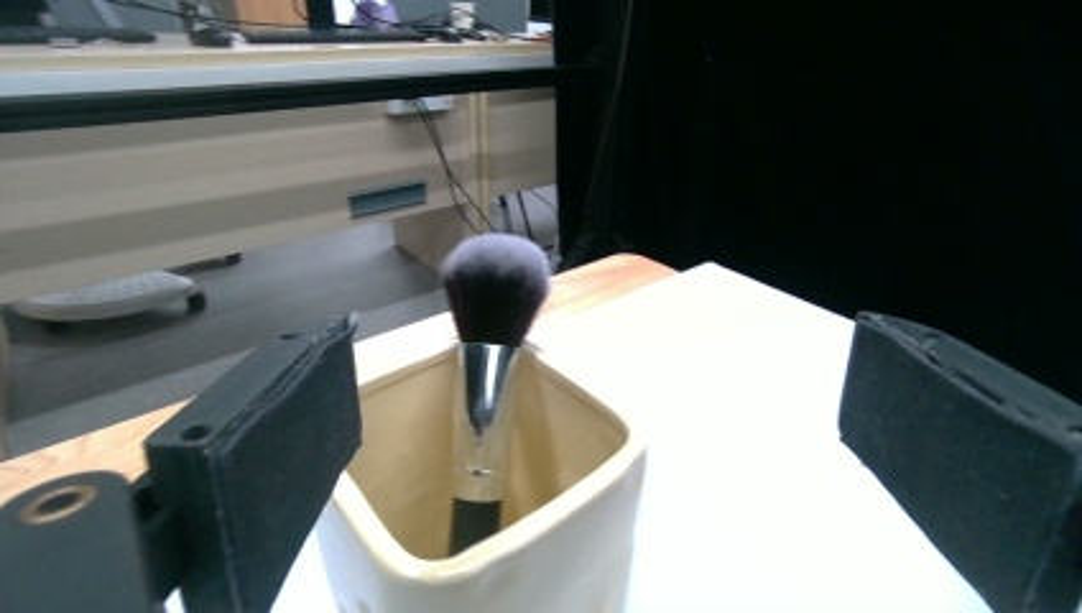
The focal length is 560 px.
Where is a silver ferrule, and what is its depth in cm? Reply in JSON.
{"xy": [486, 361], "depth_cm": 17.9}
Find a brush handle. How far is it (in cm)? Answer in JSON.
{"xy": [475, 517], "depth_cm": 18.4}
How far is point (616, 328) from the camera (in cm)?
42.1
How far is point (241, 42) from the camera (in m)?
1.246
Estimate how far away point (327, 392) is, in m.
0.090
